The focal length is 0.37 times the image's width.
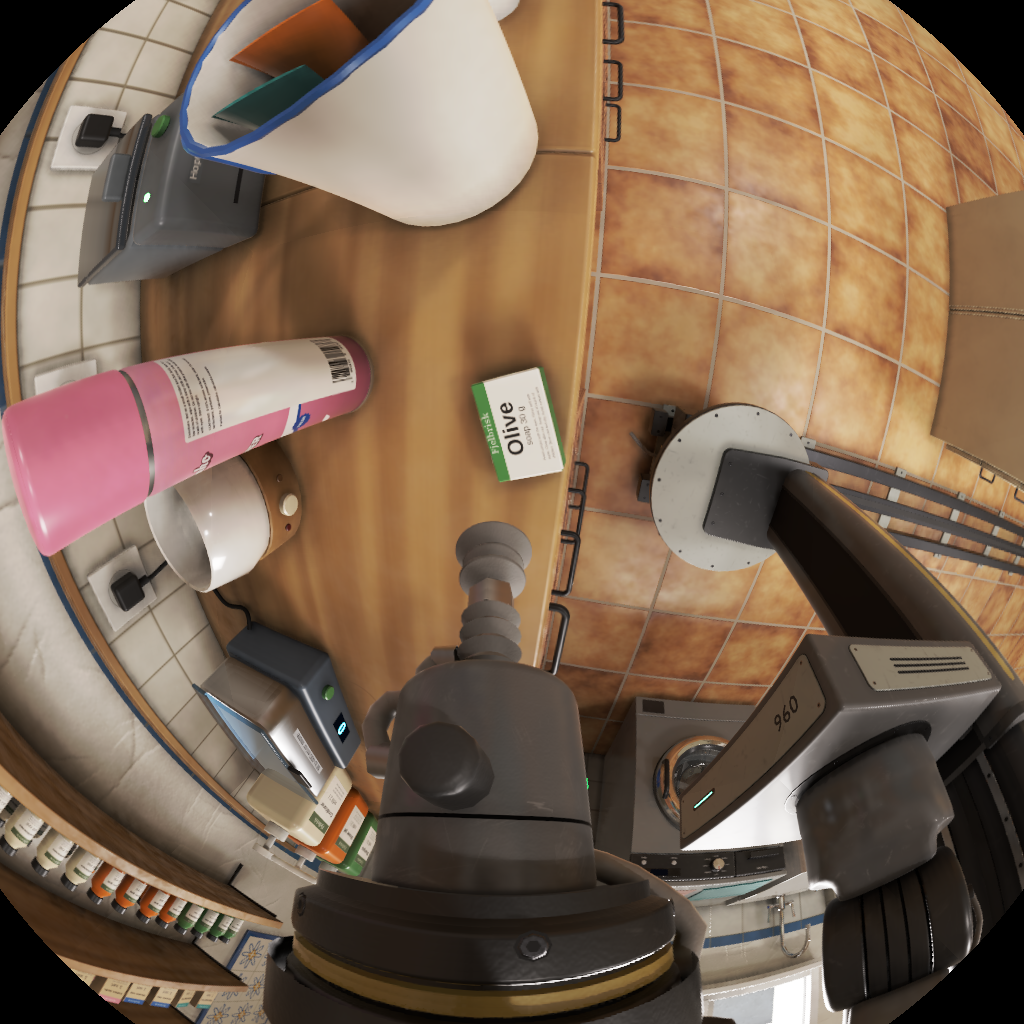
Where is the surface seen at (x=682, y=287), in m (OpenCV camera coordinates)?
(0.465, -0.612, 0.850)

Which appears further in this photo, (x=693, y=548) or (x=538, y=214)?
(x=693, y=548)

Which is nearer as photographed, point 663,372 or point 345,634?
point 345,634

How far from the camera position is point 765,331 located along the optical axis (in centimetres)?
83.4

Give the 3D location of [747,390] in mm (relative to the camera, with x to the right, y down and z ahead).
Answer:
(675, -348, 918)

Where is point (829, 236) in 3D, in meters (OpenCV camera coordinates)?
(0.939, -0.815, 0.638)

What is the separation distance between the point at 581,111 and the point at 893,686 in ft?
1.447

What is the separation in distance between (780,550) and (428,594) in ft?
2.647

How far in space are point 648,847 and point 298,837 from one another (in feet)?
3.481

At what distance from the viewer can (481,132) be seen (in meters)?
0.099

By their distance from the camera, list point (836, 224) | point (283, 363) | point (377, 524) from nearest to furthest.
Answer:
point (283, 363), point (377, 524), point (836, 224)

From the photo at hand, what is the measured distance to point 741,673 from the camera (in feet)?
4.332

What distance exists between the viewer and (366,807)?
0.606 m

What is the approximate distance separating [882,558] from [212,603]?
99.8 cm

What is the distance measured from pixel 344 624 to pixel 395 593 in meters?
0.089

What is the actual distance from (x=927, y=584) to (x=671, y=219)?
1.025 metres

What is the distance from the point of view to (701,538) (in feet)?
2.878

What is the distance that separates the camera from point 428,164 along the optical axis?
10.5 centimetres

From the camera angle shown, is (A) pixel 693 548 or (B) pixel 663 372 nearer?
(A) pixel 693 548

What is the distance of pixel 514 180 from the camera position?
151 mm

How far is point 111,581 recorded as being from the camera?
10.70 inches

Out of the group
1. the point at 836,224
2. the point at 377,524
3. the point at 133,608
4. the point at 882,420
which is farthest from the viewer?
the point at 882,420

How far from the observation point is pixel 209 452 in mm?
125
